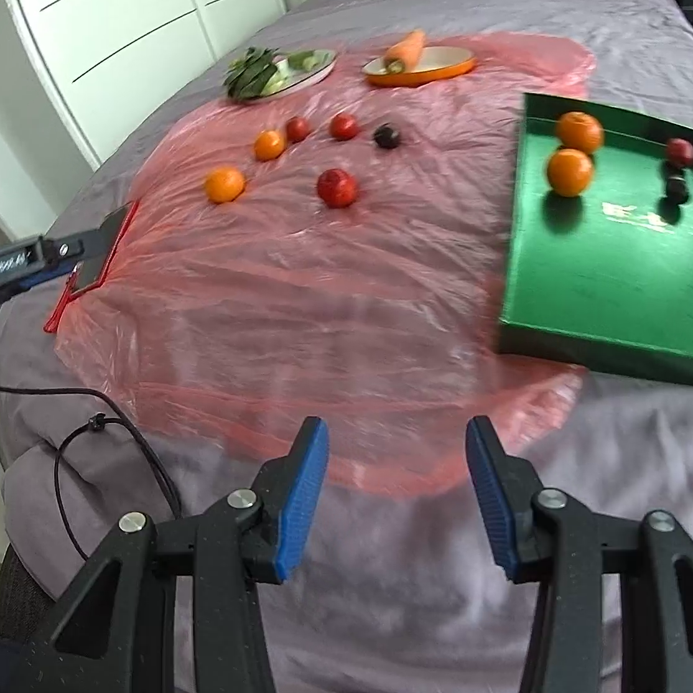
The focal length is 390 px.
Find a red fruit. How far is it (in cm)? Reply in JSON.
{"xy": [336, 188], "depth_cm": 31.0}
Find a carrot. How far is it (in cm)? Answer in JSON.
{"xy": [402, 56], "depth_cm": 44.7}
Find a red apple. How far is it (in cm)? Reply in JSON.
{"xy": [682, 154], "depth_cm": 27.1}
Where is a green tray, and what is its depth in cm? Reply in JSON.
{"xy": [623, 283], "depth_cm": 22.9}
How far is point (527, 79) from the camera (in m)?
0.400
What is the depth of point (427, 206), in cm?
29.3
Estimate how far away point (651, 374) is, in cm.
18.4
